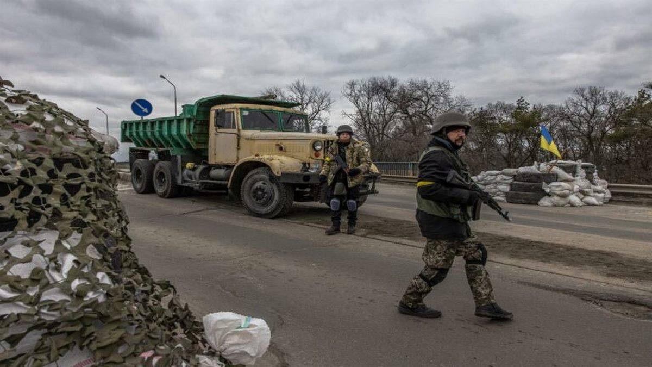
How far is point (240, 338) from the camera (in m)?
1.882
